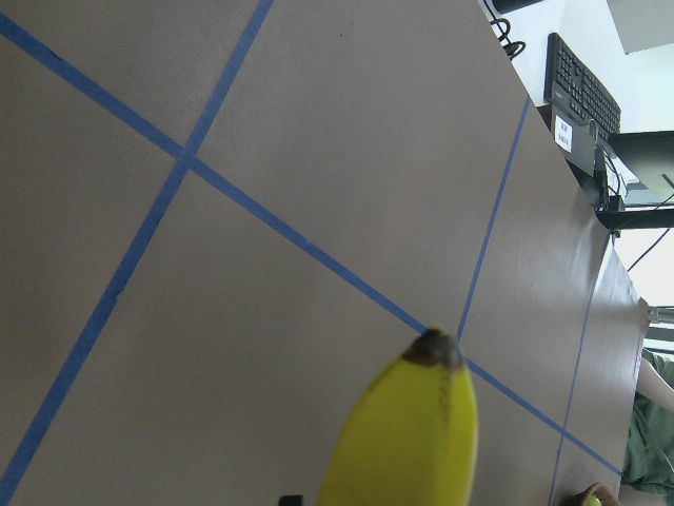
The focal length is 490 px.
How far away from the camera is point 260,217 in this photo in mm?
382

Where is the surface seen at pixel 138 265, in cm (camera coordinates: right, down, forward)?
(-12.8, 0.6, 31.5)

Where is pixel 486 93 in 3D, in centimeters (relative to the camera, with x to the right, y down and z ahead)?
(18.9, -20.5, 61.9)

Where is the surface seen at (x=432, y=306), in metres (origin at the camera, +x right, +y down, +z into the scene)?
(0.107, 0.057, 0.549)

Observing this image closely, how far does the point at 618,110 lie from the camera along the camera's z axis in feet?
4.16

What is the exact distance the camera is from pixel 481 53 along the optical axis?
61.0 cm

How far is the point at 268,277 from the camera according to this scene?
388mm

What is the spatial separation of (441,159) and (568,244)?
15.35 inches

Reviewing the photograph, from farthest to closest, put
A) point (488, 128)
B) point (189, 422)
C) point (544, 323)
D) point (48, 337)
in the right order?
point (544, 323) → point (488, 128) → point (189, 422) → point (48, 337)

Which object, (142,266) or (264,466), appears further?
(264,466)

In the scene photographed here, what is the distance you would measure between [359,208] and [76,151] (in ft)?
0.81

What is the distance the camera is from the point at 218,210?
0.35m

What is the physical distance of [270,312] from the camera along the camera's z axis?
0.39 metres

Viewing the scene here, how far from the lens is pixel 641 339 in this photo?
45.55 inches

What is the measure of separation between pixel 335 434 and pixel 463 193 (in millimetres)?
319

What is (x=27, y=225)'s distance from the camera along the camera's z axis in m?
0.27

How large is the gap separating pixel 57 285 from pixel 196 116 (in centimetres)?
14.3

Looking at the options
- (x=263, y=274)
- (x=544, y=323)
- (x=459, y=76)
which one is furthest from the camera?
(x=544, y=323)

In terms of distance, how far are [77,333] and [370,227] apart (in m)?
0.27

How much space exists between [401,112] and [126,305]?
1.080 ft

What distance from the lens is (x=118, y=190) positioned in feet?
1.00

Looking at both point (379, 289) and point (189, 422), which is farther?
point (379, 289)

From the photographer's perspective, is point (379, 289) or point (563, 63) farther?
point (563, 63)
